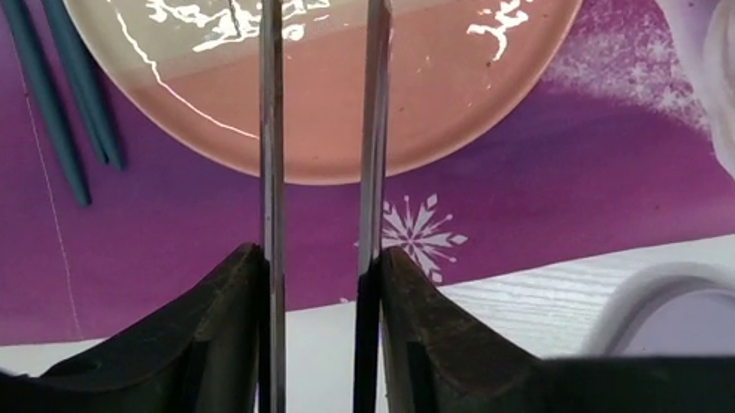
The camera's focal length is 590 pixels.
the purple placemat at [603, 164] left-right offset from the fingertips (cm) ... right by 11.2
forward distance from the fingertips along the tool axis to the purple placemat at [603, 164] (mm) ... 78
